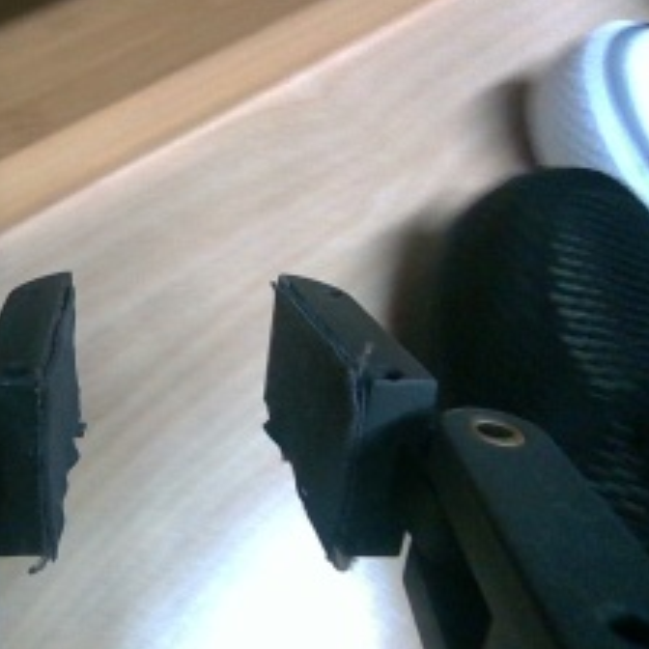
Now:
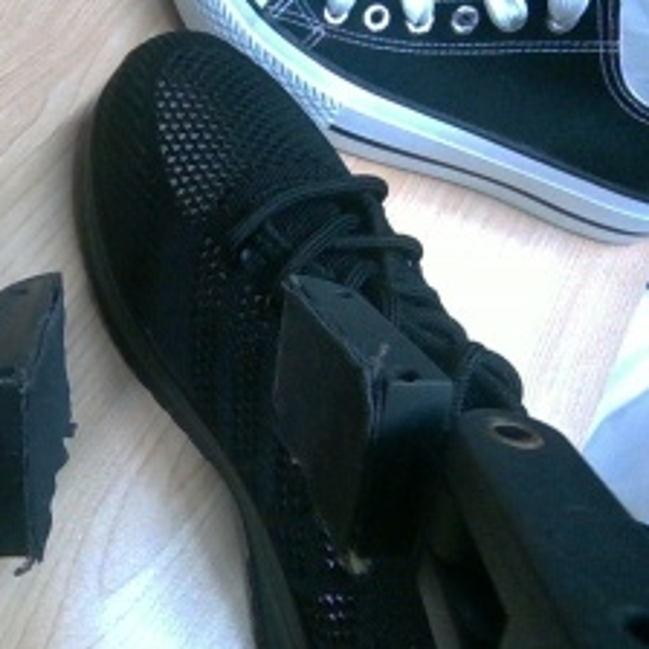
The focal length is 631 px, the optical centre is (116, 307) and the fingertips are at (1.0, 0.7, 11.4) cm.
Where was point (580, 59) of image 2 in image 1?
out of view
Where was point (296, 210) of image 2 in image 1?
out of view
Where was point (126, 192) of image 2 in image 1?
[494, 332]
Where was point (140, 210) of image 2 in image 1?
[512, 359]
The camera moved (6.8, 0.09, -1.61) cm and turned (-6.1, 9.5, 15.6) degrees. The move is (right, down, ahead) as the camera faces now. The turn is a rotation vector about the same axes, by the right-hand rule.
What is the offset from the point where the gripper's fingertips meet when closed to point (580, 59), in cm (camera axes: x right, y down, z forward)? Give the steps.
Match in image 1: out of view, so can't triangulate
Estimated depth ~ 23.4 cm
Right of the camera ~ 17.4 cm
Down from the camera ~ -9.3 cm
Offset = (right, down, depth) - fingertips = (17.4, -9.3, 23.4) - (1.0, 0.7, 11.4) = (16.4, -10.0, 12.0) cm
Between the fingers? no
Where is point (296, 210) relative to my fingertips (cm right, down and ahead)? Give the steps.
Match in image 1: out of view, so can't triangulate
Estimated depth ~ 17.1 cm
Right of the camera = (x - centre x) * depth / focal length = (296 - 116) * 17.1 / 631 = 4.9 cm
Down from the camera = (y - centre y) * depth / focal length = (210 - 307) * 17.1 / 631 = -2.6 cm
Offset = (right, down, depth) - fingertips = (4.9, -2.6, 17.1) - (1.0, 0.7, 11.4) = (3.9, -3.3, 5.7) cm
Between the fingers? no
